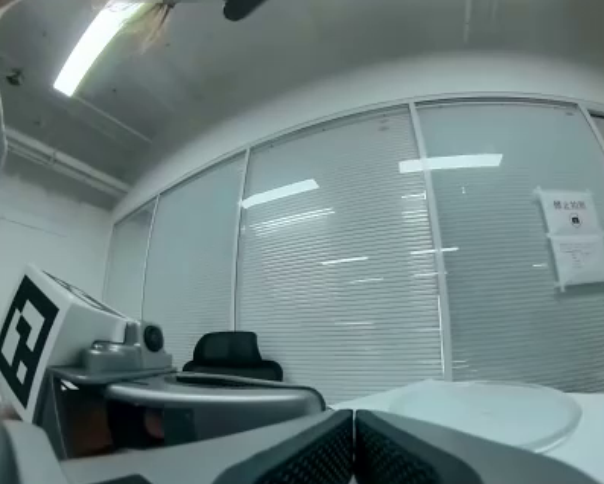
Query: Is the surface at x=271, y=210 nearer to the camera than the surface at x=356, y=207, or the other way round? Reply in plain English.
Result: It's the surface at x=356, y=207.
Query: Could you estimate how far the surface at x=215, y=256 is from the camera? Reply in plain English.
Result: Its depth is about 144.7 centimetres.
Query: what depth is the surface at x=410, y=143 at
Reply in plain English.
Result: It's about 109.9 centimetres away.
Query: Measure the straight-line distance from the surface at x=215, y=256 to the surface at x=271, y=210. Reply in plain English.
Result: I get 45.4 centimetres.
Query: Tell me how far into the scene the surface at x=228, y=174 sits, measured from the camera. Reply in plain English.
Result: The depth is 166.1 centimetres.
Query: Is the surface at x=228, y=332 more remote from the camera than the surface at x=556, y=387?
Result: yes
